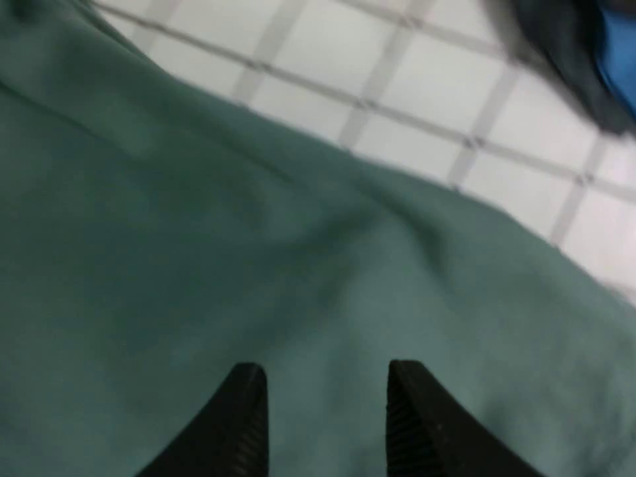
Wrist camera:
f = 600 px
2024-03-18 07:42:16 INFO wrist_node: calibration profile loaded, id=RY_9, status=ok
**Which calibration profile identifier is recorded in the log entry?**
RY_9

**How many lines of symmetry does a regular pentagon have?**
A regular pentagon has five lines of symmetry.

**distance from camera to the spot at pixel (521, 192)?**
Roughly 9.0 inches from the viewpoint.

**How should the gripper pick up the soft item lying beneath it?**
It should pinch a raised fold gently and lift slowly, so that the material does not slip or snag.

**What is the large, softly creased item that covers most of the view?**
It is a piece of dark green fabric.

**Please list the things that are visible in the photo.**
Green fabric, white tiled surface, dark and blue item, black gripper fingers

